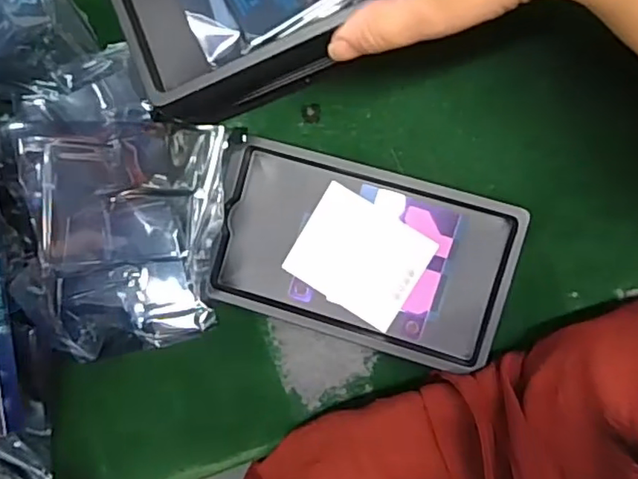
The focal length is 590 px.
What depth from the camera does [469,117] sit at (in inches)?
12.76

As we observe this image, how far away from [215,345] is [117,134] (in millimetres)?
130

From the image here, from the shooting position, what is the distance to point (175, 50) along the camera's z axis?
28.1 cm

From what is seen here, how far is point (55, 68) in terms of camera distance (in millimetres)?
356

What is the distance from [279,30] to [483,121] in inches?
4.89

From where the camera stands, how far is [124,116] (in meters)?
0.307

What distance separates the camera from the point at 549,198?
0.319m

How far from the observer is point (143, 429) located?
355 millimetres

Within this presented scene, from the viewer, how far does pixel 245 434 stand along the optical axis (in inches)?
13.61

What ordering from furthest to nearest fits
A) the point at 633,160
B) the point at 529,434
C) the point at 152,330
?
the point at 152,330, the point at 633,160, the point at 529,434

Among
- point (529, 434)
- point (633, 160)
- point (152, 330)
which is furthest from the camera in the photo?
point (152, 330)

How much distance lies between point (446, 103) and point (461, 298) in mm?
106

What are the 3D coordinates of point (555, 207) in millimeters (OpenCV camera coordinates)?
(127, -17, 319)

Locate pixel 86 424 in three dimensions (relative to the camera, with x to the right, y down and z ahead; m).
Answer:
(-0.139, 0.111, 0.357)

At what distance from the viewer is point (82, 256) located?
1.106ft

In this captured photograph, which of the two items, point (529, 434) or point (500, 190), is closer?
point (529, 434)

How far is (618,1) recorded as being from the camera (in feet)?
0.680

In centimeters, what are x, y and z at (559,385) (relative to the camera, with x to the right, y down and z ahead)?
(10.4, 6.3, 25.7)

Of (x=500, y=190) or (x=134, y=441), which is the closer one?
(x=500, y=190)

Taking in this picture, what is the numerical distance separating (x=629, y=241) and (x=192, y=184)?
0.783 feet

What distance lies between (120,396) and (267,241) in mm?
130

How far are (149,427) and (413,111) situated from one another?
0.240m

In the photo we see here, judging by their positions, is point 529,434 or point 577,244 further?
point 577,244
